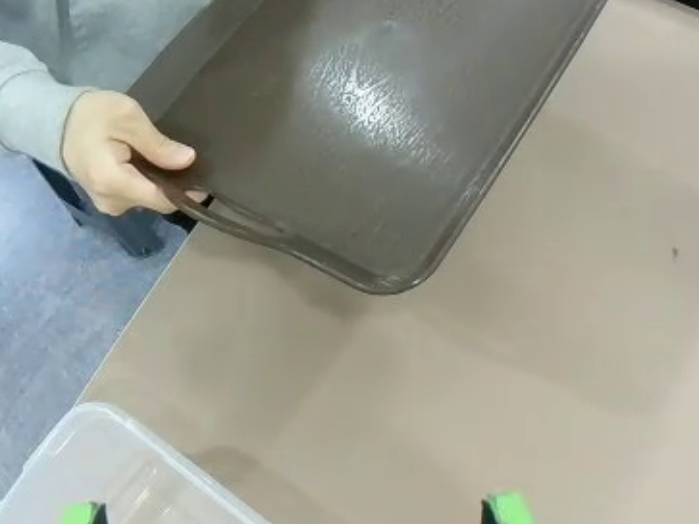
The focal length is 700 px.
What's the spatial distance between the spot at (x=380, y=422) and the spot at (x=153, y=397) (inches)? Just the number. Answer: 8.0
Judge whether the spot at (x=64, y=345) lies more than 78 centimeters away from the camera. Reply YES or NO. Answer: YES
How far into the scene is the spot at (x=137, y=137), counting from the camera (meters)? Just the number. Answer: 0.451
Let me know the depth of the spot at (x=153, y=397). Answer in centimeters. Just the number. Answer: 59.3
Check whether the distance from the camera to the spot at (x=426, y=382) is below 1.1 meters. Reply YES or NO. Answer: YES
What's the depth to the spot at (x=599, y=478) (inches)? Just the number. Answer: 19.5
